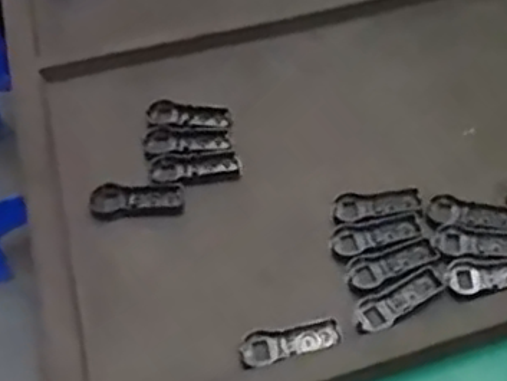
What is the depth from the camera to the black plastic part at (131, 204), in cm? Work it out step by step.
Edges: (88, 202), (185, 202)
True span across the line of sight ≈ 5.8 cm
Span in the image = 185 - 88 = 97 px
Focal length ≈ 800 px
Depth = focal length × true span / span in the image = 800 × 5.8 / 97 = 47.8 cm
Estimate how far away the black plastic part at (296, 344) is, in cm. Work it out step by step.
Edges: (239, 353), (339, 331)
True span across the line of sight ≈ 5.6 cm
Span in the image = √((339 - 239)² + (353 - 331)²) = 102 px
Depth = focal length × true span / span in the image = 800 × 5.6 / 102 = 43.9 cm
